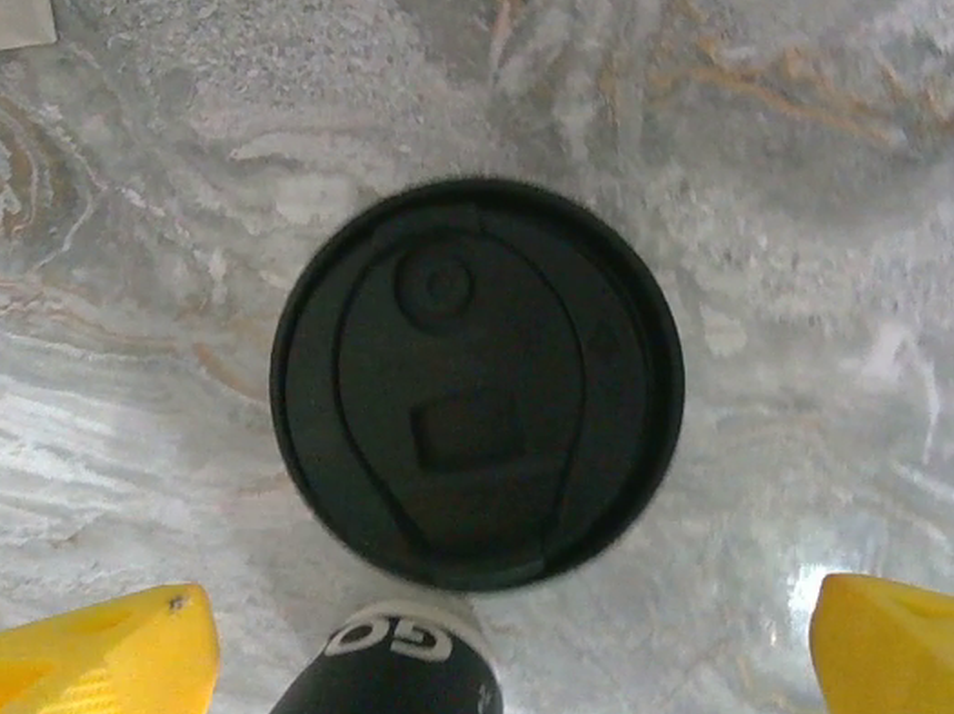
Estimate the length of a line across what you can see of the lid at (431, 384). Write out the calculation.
Actual span: about 8.6 cm
Edge pixels: (271, 384), (682, 384)
Span in pixels = 682 - 271 = 411 px
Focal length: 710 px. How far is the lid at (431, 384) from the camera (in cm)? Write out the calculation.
Depth = focal length * actual span / span in pixels = 710 * 8.6 / 411 = 14.9 cm
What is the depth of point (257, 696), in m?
0.25
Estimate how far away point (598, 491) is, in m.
0.15
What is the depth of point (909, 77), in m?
0.18
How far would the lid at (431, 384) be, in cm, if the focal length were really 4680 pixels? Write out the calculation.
Depth = focal length * actual span / span in pixels = 4680 * 8.6 / 411 = 97.9 cm
